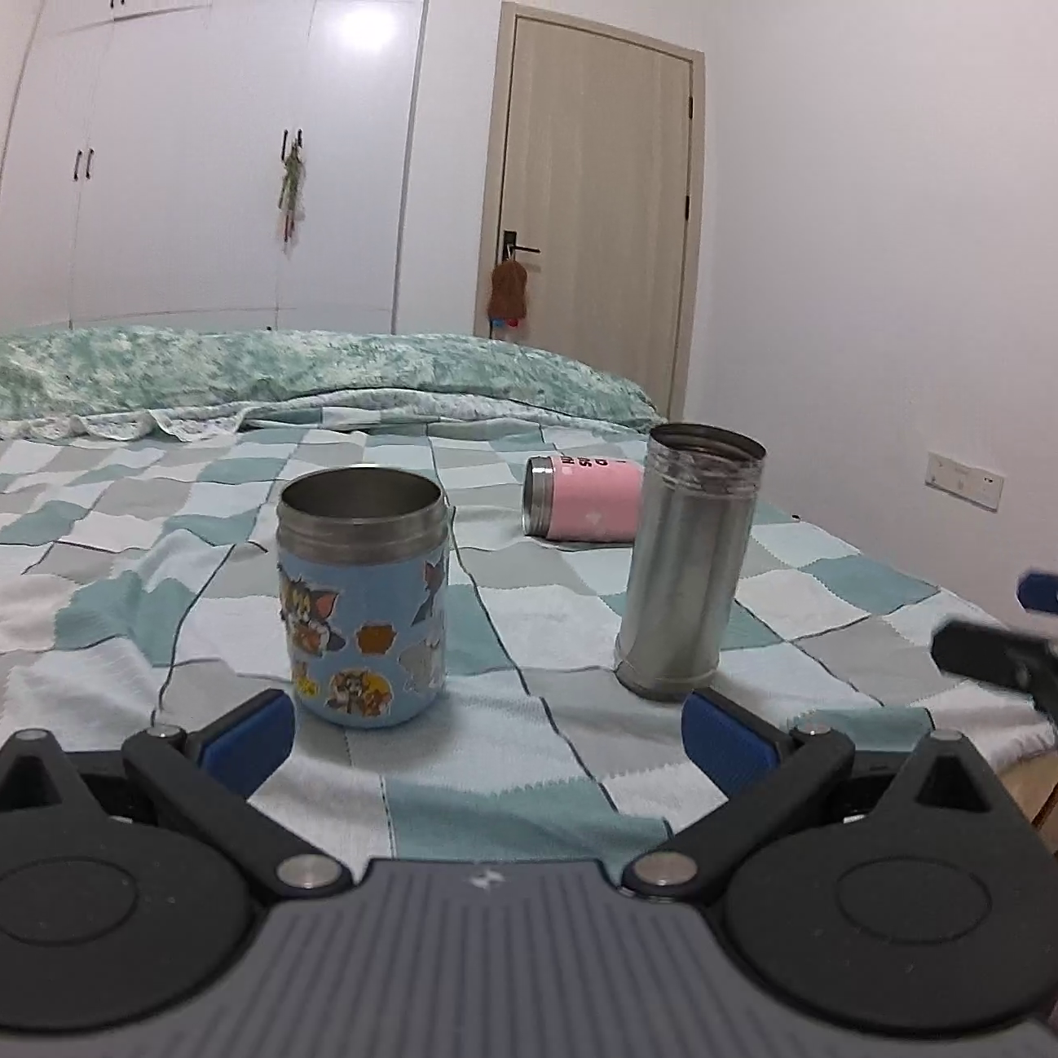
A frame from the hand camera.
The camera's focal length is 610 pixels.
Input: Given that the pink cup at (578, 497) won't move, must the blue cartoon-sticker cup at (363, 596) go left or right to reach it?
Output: right
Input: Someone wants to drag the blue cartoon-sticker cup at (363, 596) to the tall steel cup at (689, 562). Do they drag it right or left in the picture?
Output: right
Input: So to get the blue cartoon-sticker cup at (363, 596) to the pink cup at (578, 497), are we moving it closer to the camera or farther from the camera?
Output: farther
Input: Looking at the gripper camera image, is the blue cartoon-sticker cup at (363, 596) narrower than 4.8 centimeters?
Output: no
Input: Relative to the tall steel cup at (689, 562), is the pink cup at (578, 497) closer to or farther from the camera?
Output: farther
